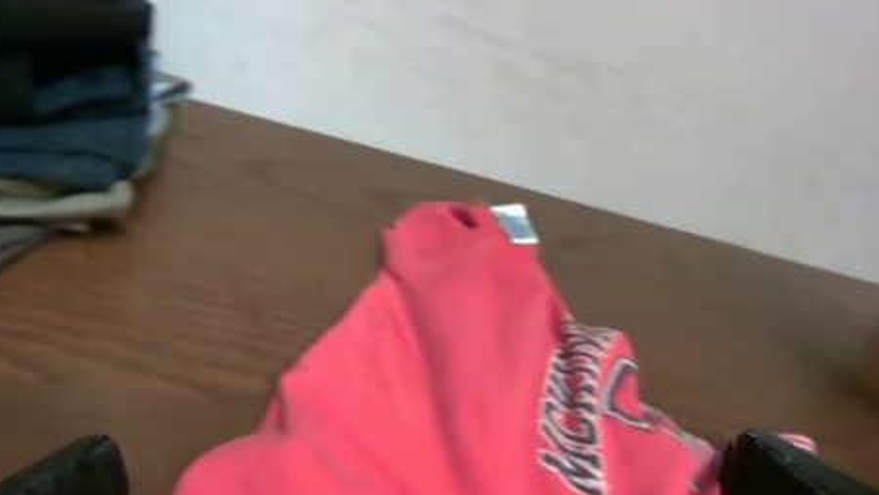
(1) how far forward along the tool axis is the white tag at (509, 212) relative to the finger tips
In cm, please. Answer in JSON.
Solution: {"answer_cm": 41.6}
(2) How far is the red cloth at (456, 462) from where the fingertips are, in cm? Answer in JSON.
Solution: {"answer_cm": 24.2}
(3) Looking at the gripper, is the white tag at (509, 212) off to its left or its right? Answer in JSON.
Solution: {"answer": "right"}
